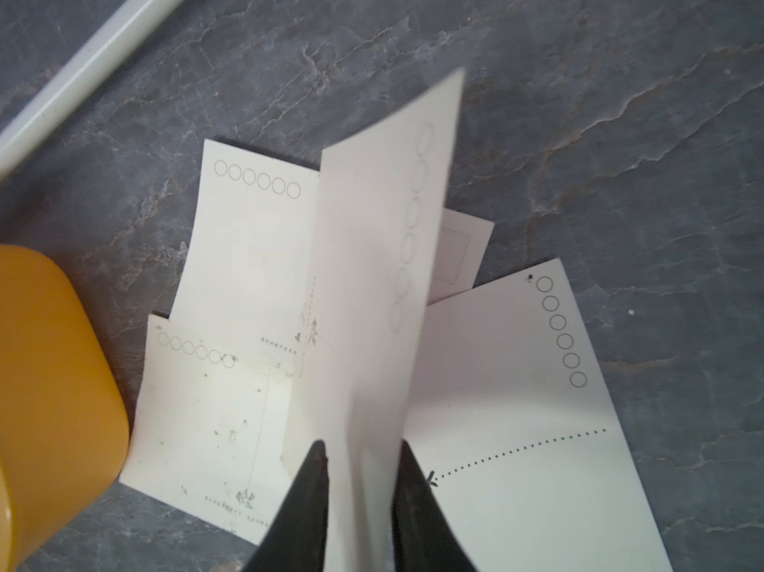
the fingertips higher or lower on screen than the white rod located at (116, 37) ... lower
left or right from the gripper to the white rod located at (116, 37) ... left
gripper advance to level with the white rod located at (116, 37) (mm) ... 119
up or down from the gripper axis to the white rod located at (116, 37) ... up
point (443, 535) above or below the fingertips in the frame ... below
